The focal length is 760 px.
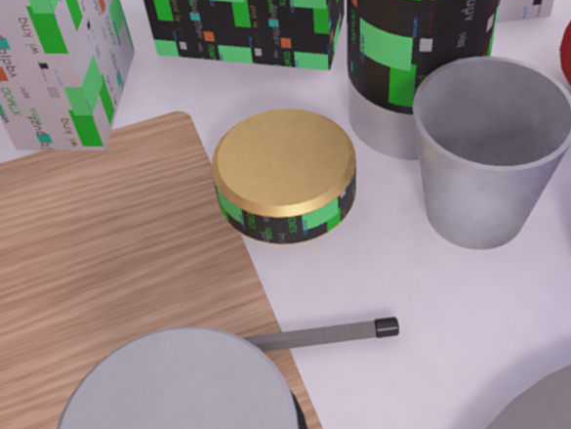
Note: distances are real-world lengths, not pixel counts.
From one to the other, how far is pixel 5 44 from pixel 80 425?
0.28m

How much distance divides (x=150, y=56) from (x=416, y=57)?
227mm

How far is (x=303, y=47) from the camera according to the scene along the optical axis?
0.53m

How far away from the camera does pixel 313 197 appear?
0.42 metres

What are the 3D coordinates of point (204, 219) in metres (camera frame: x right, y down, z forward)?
(-0.049, 0.003, 0.462)

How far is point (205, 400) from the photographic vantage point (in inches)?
8.97

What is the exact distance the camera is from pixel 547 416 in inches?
13.89

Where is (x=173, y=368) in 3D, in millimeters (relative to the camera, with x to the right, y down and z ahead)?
(-34, 47, 235)

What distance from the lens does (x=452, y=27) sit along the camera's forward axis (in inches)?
15.70

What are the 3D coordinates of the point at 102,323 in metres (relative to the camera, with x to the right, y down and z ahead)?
(-0.100, 0.060, 0.422)

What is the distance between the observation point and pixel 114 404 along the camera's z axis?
0.23m

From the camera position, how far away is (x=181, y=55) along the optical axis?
0.56 metres

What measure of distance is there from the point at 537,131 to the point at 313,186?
129mm

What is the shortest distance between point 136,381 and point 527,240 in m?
0.28

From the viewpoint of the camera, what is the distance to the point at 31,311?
0.43 m

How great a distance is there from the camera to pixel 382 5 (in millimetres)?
397
